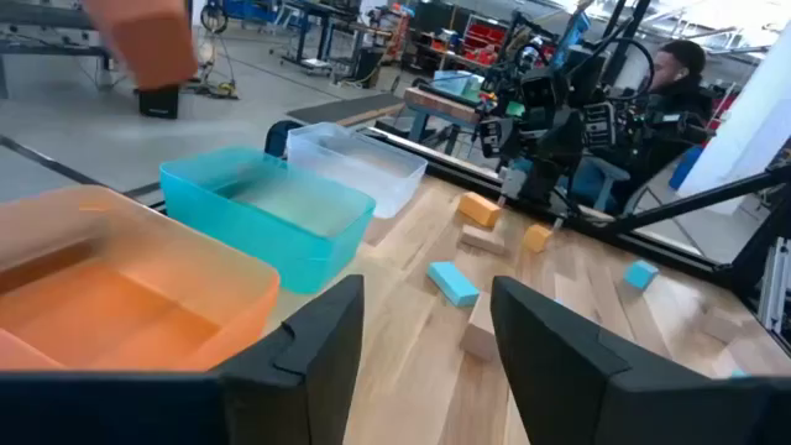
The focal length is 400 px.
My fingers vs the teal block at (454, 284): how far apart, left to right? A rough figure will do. right 5 cm
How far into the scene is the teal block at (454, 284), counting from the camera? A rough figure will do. approximately 43 cm
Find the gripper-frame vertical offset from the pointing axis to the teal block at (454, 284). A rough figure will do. down 15 cm
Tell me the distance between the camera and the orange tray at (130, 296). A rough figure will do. approximately 31 cm
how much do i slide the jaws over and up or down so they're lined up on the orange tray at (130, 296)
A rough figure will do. left 22 cm, then down 10 cm
